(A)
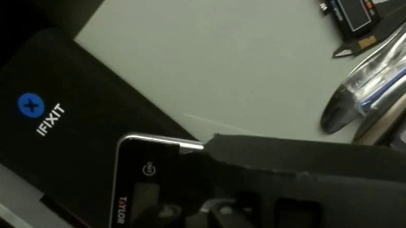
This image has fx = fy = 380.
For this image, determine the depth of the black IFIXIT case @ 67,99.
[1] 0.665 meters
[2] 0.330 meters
[2]
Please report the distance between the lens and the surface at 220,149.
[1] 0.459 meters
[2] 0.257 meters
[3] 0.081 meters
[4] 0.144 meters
[4]
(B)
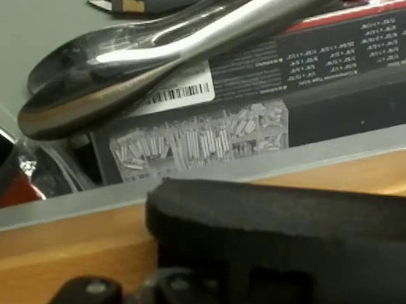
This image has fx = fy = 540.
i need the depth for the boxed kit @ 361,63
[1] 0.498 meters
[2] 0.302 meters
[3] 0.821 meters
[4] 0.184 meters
[2]
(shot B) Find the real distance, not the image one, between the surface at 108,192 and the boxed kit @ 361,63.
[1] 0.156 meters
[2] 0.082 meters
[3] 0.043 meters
[1]
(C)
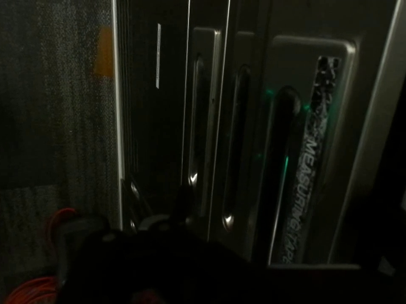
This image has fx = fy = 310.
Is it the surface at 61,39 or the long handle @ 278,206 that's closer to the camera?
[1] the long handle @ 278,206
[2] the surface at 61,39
[1]
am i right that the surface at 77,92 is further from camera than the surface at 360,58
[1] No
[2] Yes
[2]
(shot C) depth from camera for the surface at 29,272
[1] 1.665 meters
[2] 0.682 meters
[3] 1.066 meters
[3]
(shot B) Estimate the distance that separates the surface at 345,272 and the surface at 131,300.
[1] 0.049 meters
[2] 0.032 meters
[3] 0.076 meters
[1]
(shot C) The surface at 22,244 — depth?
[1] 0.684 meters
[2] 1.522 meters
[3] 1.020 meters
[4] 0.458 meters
[3]
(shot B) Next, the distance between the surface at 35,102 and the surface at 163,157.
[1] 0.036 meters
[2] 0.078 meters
[2]
